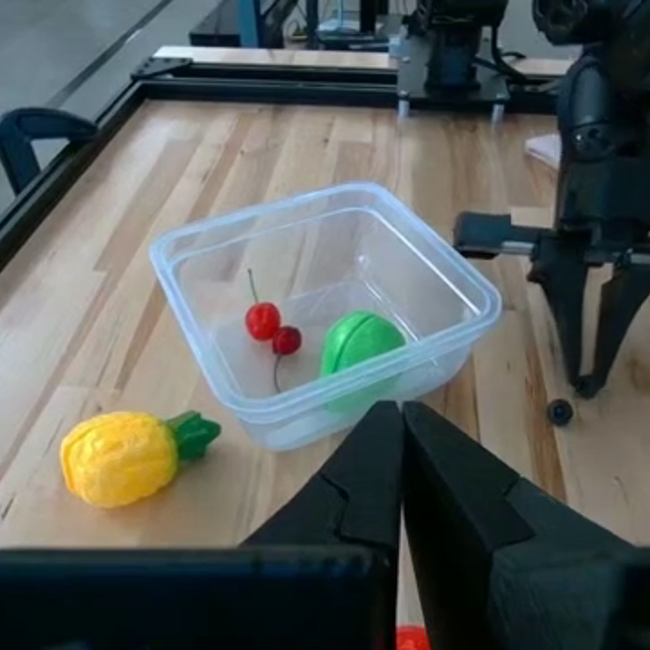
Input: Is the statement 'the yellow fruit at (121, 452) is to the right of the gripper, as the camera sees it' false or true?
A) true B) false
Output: B
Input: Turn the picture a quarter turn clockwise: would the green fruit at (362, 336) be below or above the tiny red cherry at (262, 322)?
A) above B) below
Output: B
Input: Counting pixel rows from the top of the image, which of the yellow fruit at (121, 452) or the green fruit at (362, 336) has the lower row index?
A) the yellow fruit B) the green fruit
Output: B
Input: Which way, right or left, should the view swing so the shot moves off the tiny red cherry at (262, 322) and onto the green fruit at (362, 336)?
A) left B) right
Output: B
